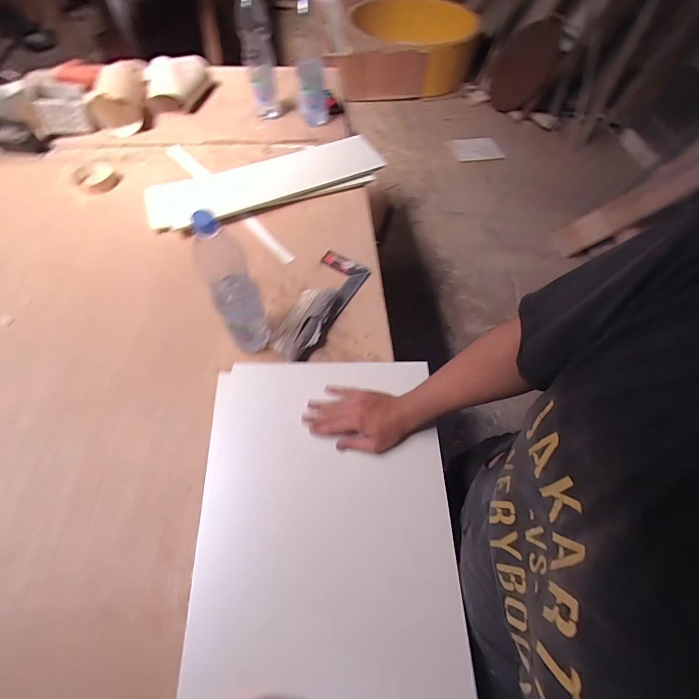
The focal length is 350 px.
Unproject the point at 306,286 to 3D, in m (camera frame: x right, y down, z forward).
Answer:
(-0.106, -0.156, 0.857)

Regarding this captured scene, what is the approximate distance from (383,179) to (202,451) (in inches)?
86.86

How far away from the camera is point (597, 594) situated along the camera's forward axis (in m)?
0.20

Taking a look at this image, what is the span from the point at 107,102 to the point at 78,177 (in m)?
0.28

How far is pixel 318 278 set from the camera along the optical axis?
0.87 meters

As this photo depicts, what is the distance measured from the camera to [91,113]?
1.06 m

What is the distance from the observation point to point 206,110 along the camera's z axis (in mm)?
1227

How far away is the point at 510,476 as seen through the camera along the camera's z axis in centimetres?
35.3

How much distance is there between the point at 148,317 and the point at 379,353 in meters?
0.51

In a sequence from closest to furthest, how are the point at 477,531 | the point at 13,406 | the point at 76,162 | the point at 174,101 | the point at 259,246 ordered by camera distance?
the point at 477,531, the point at 13,406, the point at 259,246, the point at 76,162, the point at 174,101

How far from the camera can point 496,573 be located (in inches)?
13.82

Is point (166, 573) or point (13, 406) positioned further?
point (13, 406)

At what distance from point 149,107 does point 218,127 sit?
21.7 centimetres

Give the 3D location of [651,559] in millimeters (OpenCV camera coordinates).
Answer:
(158, 110, 181)

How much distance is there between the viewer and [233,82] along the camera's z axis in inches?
49.68

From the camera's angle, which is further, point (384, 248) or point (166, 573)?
point (384, 248)

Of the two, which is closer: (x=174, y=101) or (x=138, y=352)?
(x=138, y=352)

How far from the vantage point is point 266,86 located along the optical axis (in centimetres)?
115.5

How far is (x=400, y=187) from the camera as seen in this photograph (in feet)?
7.69

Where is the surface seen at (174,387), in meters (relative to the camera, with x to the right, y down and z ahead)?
(-0.353, 0.077, 0.695)

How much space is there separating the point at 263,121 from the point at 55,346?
0.95m

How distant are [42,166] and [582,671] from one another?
1.51 m

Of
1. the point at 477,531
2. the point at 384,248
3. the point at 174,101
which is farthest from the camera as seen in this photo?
the point at 384,248
